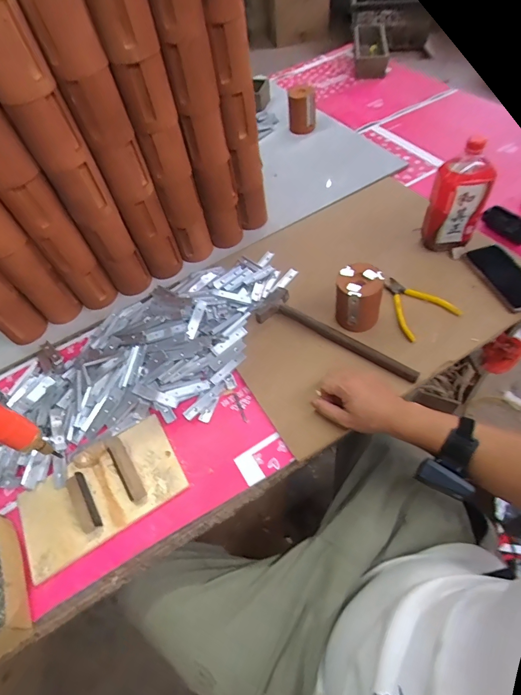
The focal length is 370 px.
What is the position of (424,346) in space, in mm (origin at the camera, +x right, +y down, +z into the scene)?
(282, -2, 643)

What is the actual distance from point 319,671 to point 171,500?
0.948ft

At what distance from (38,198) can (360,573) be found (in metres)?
0.733

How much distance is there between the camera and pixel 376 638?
398 mm

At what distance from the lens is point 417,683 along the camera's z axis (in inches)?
11.83

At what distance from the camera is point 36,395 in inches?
26.41

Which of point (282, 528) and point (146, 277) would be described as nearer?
point (146, 277)

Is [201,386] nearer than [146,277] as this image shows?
Yes

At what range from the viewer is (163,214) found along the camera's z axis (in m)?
0.726

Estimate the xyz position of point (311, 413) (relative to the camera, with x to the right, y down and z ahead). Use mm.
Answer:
(84, 109, 616)

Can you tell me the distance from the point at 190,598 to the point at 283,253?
29.07 inches

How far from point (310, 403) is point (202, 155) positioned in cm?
47.6

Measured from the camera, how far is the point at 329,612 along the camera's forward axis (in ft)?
1.588

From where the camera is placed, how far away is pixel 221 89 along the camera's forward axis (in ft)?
2.020

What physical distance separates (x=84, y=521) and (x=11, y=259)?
454 millimetres

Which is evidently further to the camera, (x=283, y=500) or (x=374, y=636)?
(x=283, y=500)

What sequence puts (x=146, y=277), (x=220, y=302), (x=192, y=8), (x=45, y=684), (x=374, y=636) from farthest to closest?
(x=45, y=684)
(x=146, y=277)
(x=220, y=302)
(x=192, y=8)
(x=374, y=636)

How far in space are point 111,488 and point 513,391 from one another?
121.2 centimetres

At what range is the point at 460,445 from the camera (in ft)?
1.656

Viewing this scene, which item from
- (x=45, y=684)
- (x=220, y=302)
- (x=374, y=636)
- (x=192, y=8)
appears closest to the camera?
(x=374, y=636)

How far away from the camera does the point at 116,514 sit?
0.561 metres

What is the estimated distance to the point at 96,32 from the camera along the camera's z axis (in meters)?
0.496

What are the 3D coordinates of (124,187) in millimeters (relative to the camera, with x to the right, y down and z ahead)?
(-235, -275, 644)
